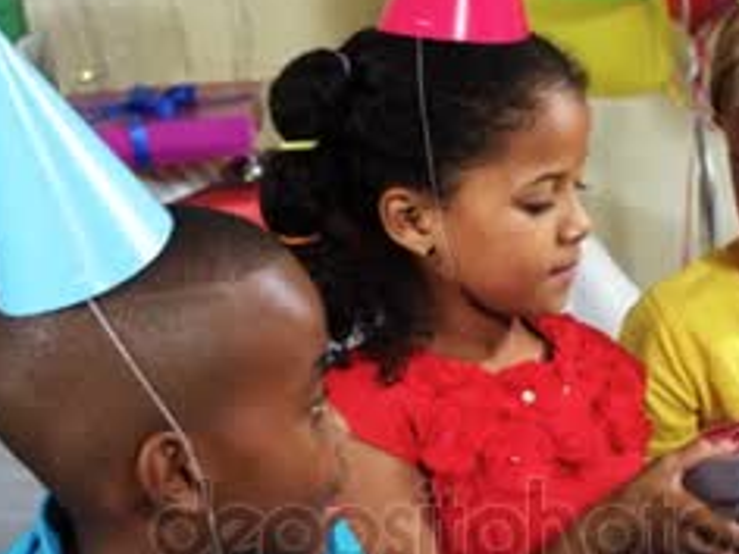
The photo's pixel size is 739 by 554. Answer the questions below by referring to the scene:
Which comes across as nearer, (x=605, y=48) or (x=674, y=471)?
(x=674, y=471)

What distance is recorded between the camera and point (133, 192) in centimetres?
105

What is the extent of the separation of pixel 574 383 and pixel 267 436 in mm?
498

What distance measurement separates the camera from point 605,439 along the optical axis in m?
1.54

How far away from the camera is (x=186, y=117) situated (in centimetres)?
261

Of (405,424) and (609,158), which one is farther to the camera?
(609,158)

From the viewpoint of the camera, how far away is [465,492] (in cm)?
148

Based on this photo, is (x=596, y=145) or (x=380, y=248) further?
(x=596, y=145)

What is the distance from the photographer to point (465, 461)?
146 centimetres

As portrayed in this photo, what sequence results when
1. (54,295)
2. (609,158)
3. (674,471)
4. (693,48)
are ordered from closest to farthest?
(54,295) → (674,471) → (693,48) → (609,158)

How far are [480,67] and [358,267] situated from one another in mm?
187

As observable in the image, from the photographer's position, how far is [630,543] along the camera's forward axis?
1.39m

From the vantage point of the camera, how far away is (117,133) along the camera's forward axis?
8.42 feet

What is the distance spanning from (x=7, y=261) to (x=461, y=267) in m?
0.50

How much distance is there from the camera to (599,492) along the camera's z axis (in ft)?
4.98

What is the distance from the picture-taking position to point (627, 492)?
1.37 metres

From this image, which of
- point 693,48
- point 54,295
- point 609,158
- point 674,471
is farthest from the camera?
point 609,158

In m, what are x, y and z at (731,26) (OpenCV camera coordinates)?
(0.31, -0.21, 1.65)

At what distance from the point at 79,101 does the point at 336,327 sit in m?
1.34

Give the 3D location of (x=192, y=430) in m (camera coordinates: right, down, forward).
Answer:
(-0.10, 0.08, 1.07)

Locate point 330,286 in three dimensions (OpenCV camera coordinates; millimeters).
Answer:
(-30, 7, 1522)

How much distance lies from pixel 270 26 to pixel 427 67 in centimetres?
159

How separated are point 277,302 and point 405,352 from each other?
1.41 feet
